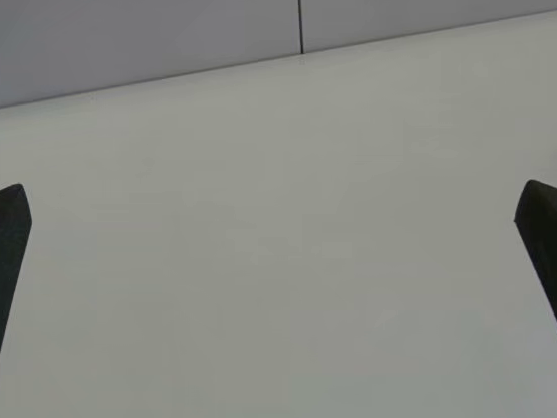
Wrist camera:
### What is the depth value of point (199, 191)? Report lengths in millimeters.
572 mm

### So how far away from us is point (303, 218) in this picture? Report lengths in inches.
21.0 in

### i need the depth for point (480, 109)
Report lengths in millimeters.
650 mm

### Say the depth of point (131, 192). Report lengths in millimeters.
580 mm

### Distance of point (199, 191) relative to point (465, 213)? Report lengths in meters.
0.224 m

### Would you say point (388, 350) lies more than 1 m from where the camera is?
No

